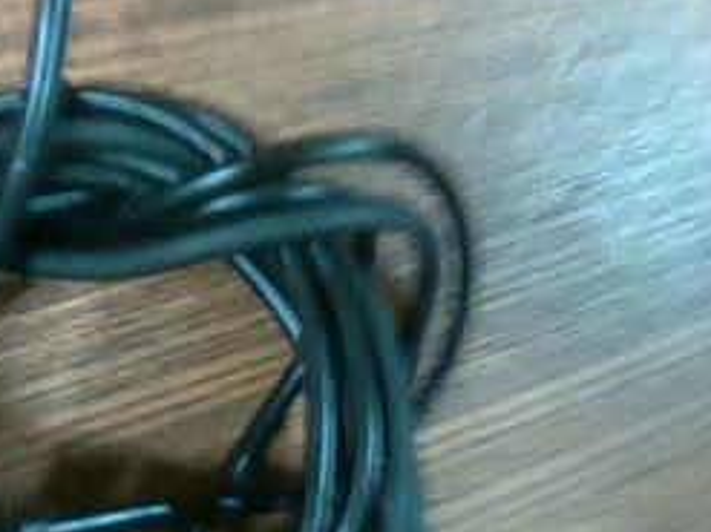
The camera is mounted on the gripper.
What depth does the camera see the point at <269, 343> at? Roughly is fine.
5 inches or so.

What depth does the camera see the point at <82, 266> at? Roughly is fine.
5 inches or so.

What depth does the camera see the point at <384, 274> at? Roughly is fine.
5 inches or so.

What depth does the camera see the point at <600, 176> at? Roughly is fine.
6 inches or so.

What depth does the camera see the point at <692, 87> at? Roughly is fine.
6 inches or so.

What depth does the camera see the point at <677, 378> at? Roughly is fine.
6 inches or so.

